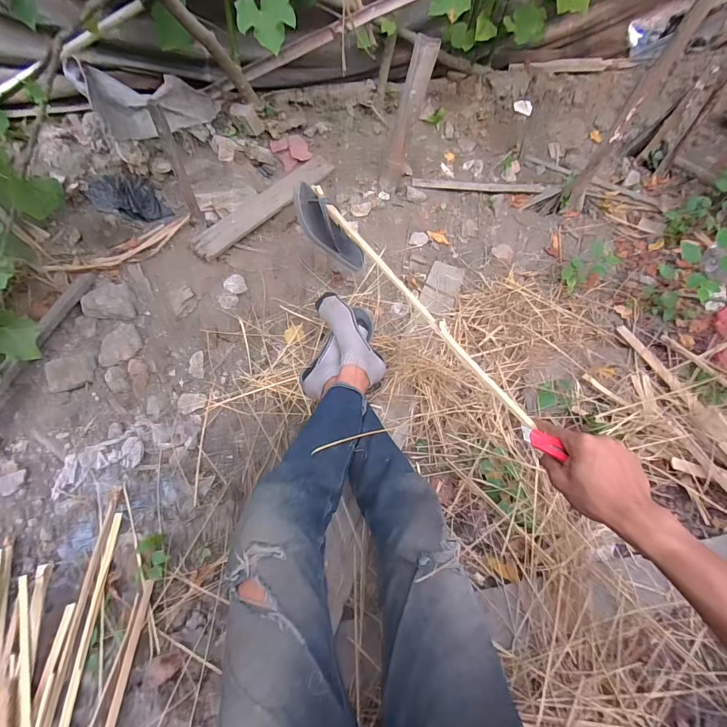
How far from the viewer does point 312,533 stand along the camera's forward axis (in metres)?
0.52

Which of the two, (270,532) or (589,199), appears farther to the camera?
(589,199)

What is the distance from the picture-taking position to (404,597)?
0.51 metres

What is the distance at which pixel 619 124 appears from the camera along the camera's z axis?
1088 millimetres

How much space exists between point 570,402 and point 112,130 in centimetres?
148.7

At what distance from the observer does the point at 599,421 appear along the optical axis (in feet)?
2.83

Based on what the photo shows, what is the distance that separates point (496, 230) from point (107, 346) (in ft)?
4.10

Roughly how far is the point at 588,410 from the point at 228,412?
0.89m

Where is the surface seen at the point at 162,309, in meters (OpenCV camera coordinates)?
(-0.553, -0.149, 1.021)

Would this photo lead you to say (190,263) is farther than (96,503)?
Yes

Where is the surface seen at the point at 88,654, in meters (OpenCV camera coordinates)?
(-0.476, 0.505, 0.642)

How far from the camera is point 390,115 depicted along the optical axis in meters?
1.43

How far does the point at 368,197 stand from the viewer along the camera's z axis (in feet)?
4.21

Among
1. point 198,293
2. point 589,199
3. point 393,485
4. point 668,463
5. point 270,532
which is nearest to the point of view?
point 270,532

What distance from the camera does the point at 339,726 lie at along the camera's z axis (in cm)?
41.4

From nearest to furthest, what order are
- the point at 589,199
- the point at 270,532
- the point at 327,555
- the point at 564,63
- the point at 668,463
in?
the point at 270,532 < the point at 327,555 < the point at 668,463 < the point at 589,199 < the point at 564,63

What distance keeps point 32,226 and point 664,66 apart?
67.32 inches

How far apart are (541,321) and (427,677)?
88.4 centimetres

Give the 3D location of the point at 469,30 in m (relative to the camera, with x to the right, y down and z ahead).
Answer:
(0.347, -1.089, 1.213)

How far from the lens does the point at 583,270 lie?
116.4 cm

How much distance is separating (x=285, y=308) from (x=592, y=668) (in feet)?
3.29

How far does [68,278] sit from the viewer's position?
39.80 inches

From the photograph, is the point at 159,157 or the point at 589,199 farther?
the point at 589,199
